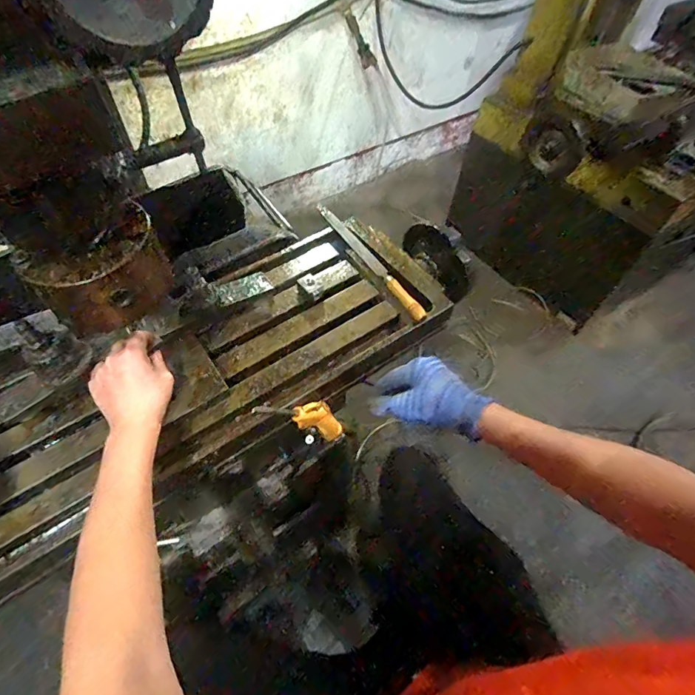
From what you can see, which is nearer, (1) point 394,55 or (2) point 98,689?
(2) point 98,689

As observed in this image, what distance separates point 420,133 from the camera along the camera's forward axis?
2.191m

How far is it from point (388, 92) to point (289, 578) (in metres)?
1.955

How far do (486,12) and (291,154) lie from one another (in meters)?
1.154

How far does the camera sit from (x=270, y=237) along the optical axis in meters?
0.655

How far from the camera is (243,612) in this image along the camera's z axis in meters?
0.579

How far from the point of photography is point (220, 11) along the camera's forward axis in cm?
125.5

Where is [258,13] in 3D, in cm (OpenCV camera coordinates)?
(-30.0, -112.1, 130.9)

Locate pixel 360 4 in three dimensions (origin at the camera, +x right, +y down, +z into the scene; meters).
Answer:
(0.045, -1.248, 1.443)

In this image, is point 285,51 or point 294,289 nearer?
point 294,289

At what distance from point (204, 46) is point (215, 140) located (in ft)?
1.093

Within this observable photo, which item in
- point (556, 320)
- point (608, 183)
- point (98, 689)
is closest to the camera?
point (98, 689)

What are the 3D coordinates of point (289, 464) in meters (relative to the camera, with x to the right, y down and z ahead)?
(-0.092, 0.174, 0.647)

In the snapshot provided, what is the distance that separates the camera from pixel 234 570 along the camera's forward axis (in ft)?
1.952

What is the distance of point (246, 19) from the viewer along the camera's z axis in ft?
4.292

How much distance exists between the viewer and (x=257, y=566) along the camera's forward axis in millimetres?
607

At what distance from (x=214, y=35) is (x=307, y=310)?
1.263 metres

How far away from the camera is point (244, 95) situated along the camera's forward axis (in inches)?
59.04

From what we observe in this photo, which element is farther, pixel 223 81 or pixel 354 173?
pixel 354 173

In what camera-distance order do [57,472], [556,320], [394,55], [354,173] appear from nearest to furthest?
[57,472]
[556,320]
[394,55]
[354,173]

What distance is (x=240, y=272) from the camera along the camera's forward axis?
0.631m

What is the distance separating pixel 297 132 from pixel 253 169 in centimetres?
26.4

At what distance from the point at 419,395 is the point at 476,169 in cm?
160.1
